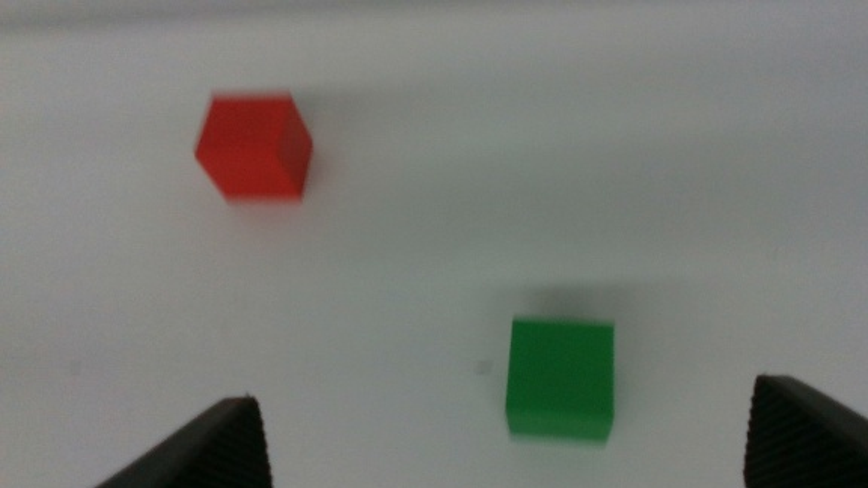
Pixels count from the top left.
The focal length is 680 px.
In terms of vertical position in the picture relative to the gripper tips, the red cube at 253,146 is further up.
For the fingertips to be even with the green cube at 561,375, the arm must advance 7 inches.
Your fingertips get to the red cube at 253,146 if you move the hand 5 inches to the left, 0 inches up and 11 inches forward.
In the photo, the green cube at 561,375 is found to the right of the gripper.
